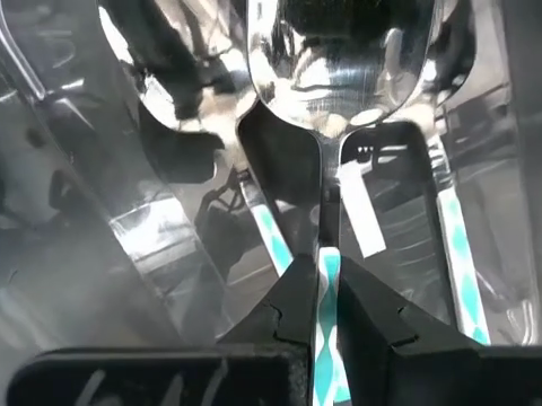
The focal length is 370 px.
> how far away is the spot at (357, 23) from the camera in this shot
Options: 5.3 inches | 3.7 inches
3.7 inches
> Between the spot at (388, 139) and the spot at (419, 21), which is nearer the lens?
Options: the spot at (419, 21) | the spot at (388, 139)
the spot at (419, 21)
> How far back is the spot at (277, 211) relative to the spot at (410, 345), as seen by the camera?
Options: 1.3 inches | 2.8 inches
2.8 inches
